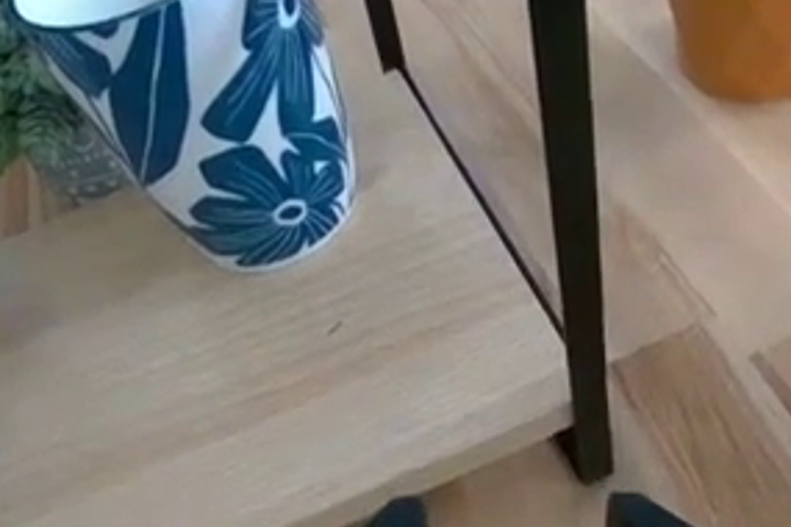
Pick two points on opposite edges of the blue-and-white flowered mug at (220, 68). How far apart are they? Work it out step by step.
Real size: about 7.3 cm
Endpoints: (113, 144), (311, 5)
Size in the image = sqrt((311 - 113)^2 + (144 - 5)^2) = 242 px
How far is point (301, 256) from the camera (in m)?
0.32
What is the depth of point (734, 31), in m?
0.35
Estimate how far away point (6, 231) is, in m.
0.47
